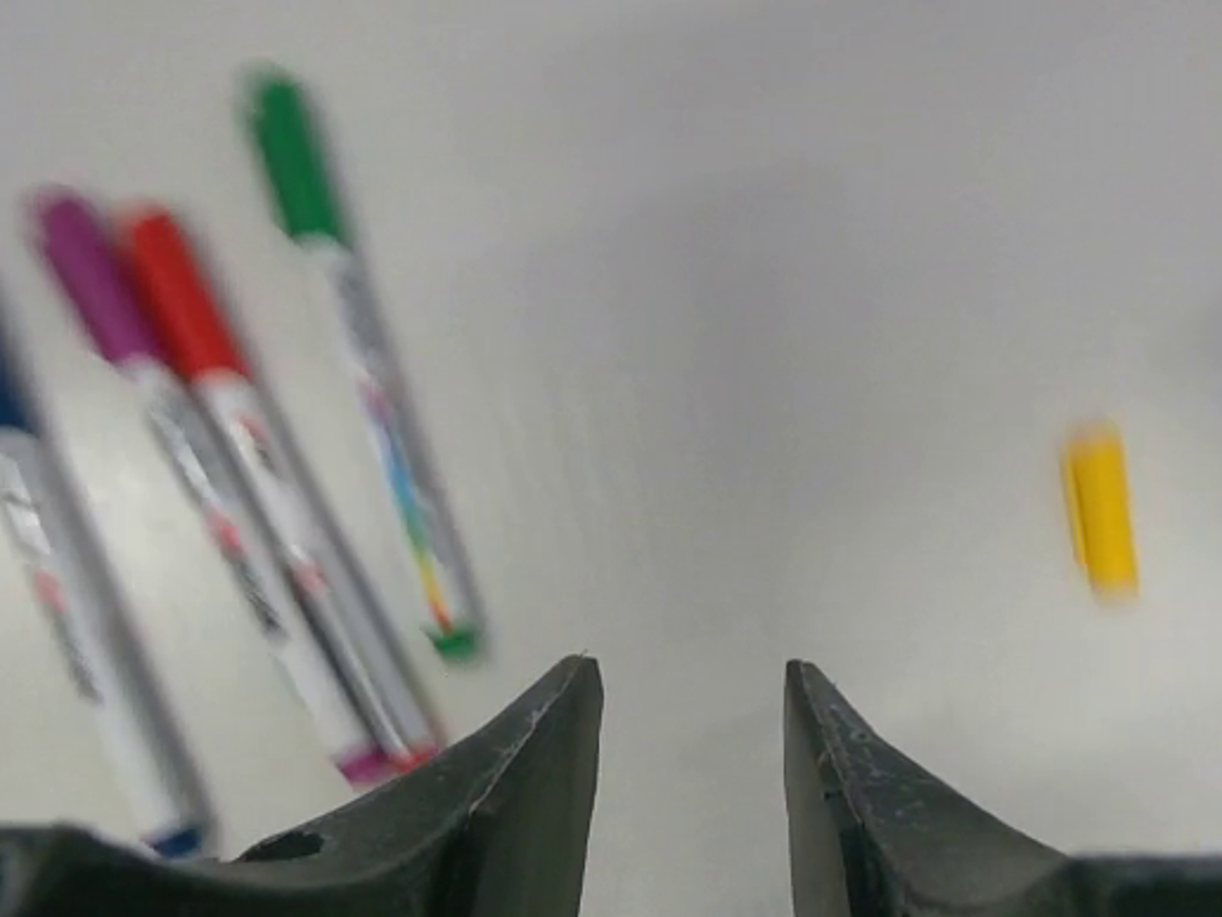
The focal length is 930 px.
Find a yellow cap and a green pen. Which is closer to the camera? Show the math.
Yellow cap: at (1097, 498), depth ≈ 23.4 cm
Green pen: at (283, 126), depth ≈ 21.0 cm
Compare the depths: 21.0 < 23.4
Closer: green pen
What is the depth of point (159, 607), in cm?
20.5
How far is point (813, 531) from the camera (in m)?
0.229
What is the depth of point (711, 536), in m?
0.225
